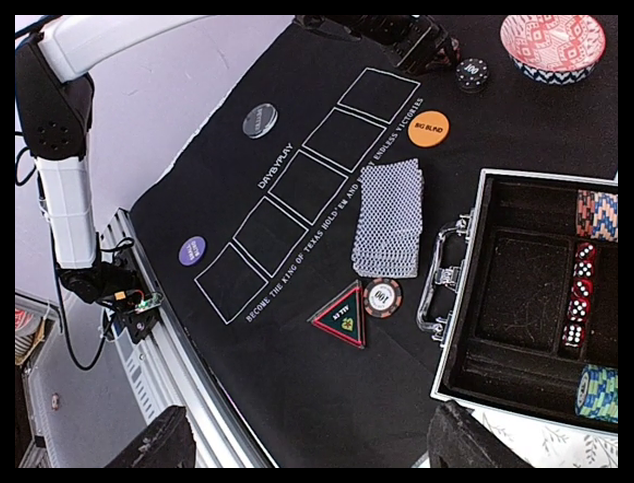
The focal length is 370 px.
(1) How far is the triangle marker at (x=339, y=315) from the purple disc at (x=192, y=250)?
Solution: about 0.255 m
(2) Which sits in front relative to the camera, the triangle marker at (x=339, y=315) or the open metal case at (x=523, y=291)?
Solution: the open metal case
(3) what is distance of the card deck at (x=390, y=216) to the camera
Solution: about 0.353 m
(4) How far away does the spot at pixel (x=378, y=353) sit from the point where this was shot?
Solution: about 0.337 m
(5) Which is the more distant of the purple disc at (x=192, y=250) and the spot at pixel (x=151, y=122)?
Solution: the spot at pixel (x=151, y=122)
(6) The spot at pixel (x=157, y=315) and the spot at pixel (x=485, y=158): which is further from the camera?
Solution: the spot at pixel (x=157, y=315)
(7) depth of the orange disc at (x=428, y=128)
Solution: about 0.394 m
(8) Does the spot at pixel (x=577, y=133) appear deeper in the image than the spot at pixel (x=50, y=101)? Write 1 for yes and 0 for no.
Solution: 1
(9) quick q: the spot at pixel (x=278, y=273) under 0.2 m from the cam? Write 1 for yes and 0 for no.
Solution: 0
